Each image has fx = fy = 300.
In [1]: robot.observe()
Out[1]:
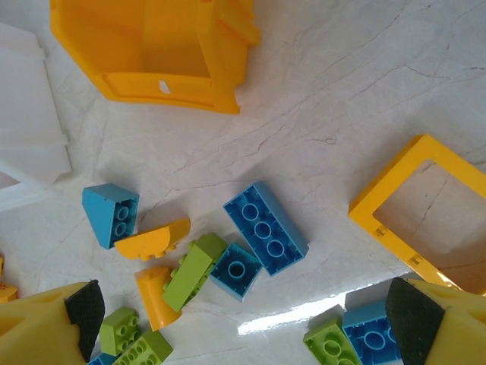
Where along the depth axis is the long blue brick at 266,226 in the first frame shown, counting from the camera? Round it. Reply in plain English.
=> 22 cm or so.
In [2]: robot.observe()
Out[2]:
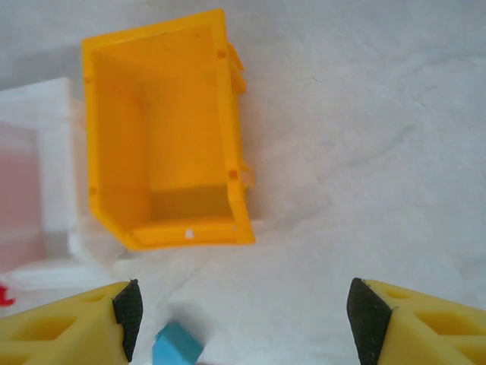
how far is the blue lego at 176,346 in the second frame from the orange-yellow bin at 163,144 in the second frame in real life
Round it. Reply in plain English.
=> My estimate is 19 cm.
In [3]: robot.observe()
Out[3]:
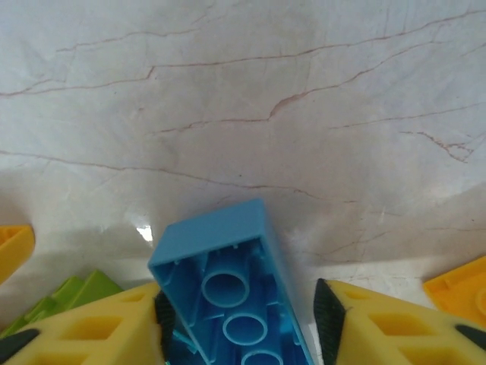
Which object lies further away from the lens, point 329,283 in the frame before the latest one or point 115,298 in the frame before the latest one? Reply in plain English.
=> It would be point 329,283 in the frame before the latest one.
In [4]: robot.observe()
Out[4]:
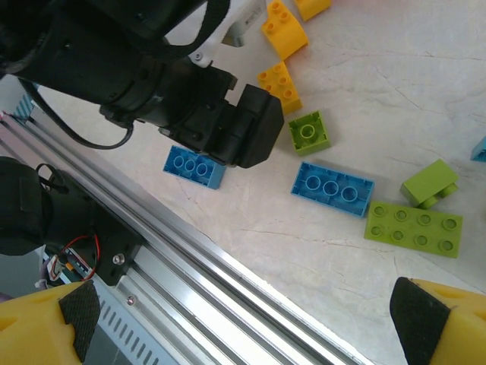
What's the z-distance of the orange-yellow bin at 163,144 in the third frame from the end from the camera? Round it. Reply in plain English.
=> Roughly 30 cm from the viewpoint.
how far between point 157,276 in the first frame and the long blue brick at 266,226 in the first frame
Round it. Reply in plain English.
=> Approximately 11 cm.
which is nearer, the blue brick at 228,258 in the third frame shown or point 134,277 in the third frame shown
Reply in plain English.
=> The blue brick at 228,258 in the third frame shown is in front.
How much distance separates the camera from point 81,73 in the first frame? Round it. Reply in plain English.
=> 29 cm from the camera.
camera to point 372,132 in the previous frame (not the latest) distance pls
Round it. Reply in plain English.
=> Roughly 8 cm from the viewpoint.
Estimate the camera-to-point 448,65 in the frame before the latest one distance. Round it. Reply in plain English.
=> 8 cm or so.
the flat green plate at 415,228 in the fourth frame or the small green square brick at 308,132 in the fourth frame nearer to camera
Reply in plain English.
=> The flat green plate, by the look of it.
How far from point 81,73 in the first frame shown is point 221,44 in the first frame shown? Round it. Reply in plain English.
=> It comes to 18 cm.
